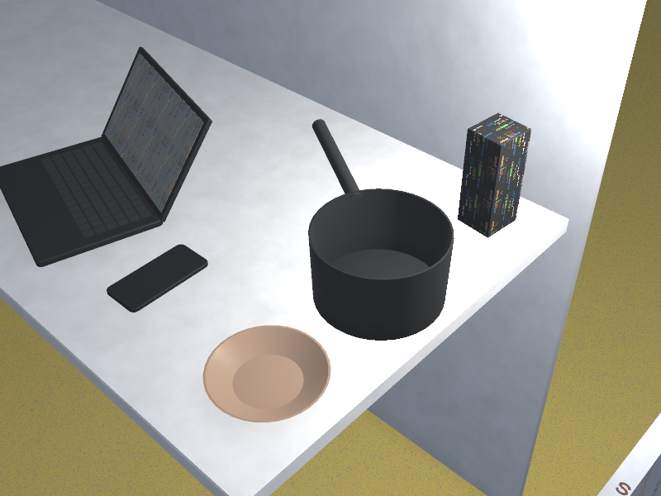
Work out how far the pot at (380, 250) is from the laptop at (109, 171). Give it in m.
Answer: approximately 0.51m
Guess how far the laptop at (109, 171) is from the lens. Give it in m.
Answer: approximately 1.38m
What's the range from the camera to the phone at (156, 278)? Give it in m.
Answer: approximately 1.17m
